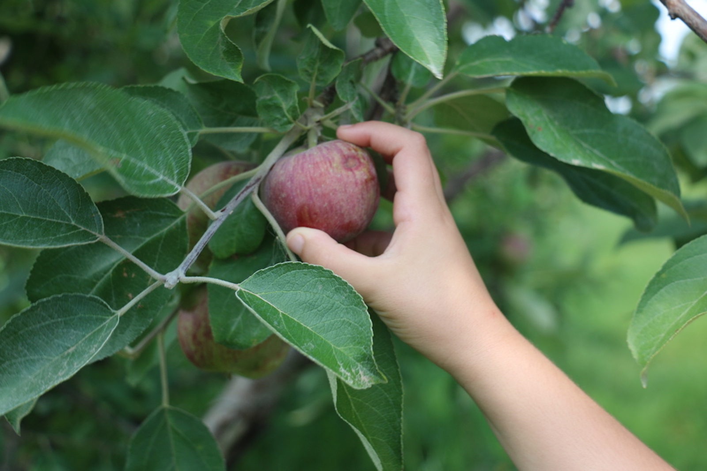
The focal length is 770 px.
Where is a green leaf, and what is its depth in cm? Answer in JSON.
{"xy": [593, 135], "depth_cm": 39.3}
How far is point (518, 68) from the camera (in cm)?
38.0
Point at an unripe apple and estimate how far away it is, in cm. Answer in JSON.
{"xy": [323, 190], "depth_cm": 35.9}
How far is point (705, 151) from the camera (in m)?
0.576
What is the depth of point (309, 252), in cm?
35.4
